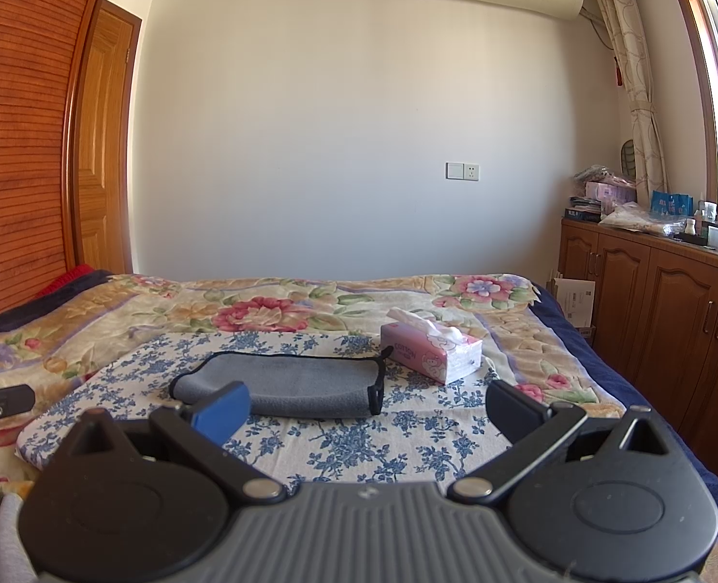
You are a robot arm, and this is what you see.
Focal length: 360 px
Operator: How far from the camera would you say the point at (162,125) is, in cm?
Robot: 160.6 cm
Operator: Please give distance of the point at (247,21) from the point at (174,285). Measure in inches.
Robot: 58.1 in
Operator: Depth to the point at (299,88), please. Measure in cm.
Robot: 153.5 cm
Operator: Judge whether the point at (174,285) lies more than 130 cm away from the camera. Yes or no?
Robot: no
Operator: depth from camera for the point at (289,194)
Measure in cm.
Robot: 167.9 cm
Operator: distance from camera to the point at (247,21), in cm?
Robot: 143.5 cm
